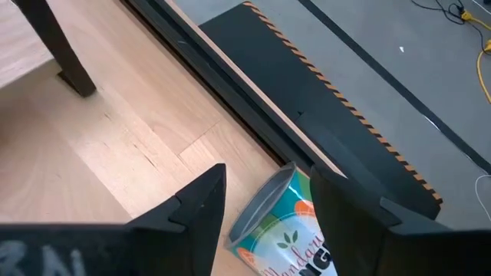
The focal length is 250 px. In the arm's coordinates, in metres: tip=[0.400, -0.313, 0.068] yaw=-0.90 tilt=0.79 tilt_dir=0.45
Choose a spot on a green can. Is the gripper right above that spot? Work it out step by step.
Green can: at (275, 240)
Going straight down, the gripper lands at: (239, 206)
Offset right in the picture: about 0.007 m
Offset up in the picture: about -0.023 m
Picture right, in the arm's axes = (cos(yaw), sin(yaw)) = (cos(-0.90), sin(-0.90)) = (0.622, -0.783)
Picture up, in the arm's axes = (-sin(yaw), cos(yaw)) = (0.783, 0.622)
Move = offset right * picture right + offset up * picture up = 0.007 * (0.622, -0.783) + (-0.023) * (0.783, 0.622) = (-0.014, -0.020) m
Target = tip + move = (0.400, -0.313) + (-0.014, -0.020) = (0.386, -0.333) m
Distance to move = sqrt((-0.014)^2 + (-0.020)^2) = 0.024 m
Lined up (within 0.02 m)? 0.024 >= 0.02, so no
